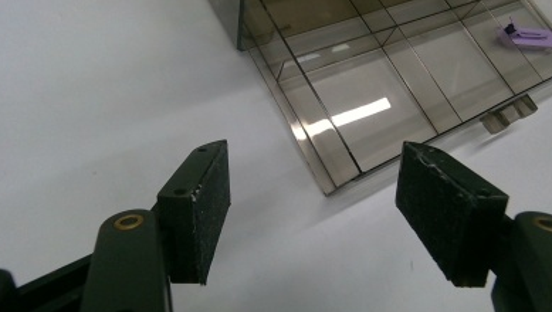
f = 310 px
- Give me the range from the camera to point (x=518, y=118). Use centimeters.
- About 17.0cm.
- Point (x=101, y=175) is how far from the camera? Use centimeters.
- About 13.3cm.
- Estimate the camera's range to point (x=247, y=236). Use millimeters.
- About 134mm.
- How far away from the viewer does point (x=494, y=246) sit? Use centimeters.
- About 6.8cm.
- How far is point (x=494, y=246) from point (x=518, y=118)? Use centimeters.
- About 14.1cm.
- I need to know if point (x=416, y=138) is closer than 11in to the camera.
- Yes.
